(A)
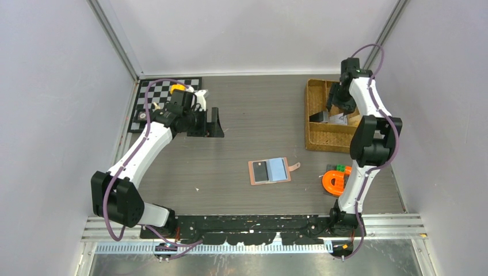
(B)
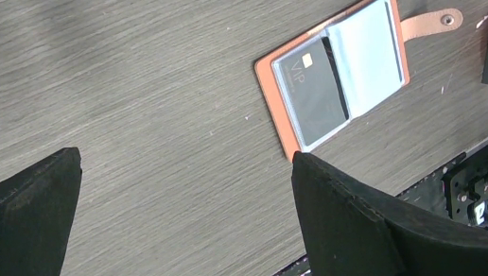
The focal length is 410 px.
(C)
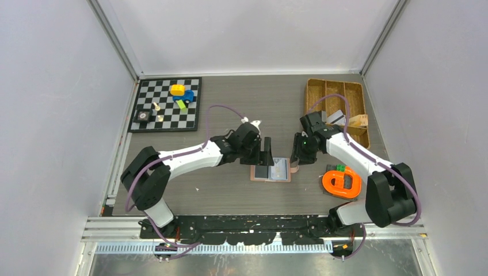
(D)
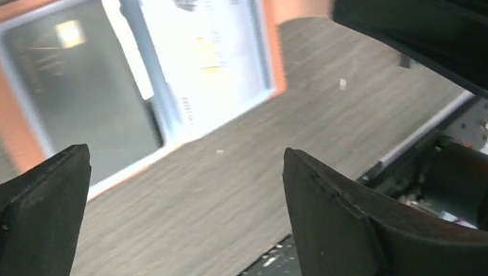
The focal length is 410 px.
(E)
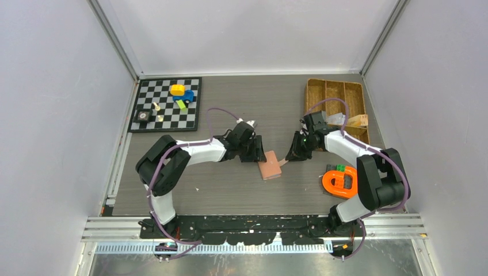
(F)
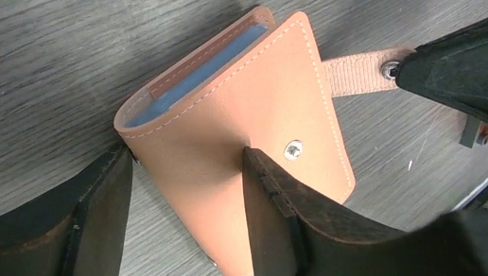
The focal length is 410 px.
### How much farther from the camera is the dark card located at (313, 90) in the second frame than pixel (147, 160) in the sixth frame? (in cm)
22.9

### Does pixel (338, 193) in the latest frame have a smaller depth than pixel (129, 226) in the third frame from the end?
Yes.

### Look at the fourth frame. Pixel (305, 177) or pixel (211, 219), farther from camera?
pixel (211, 219)

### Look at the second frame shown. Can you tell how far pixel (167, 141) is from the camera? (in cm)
32.0

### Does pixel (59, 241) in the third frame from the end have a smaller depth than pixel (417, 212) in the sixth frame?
Yes.

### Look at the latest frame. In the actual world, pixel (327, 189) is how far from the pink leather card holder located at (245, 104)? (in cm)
7.2

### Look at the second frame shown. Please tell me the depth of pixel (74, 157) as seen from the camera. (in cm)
13.6

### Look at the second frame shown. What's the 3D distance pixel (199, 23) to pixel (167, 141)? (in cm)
9.5

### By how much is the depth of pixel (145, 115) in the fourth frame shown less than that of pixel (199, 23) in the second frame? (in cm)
9.9

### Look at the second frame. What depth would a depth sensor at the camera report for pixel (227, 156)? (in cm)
35.4

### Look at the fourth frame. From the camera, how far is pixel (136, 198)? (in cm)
23.3

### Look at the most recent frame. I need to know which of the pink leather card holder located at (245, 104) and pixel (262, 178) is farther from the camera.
pink leather card holder located at (245, 104)

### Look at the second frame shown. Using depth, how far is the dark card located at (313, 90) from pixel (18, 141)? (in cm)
24.2

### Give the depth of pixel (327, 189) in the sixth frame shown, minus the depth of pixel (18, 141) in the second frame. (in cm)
-6.6

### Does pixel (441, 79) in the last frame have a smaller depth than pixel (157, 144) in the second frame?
Yes.

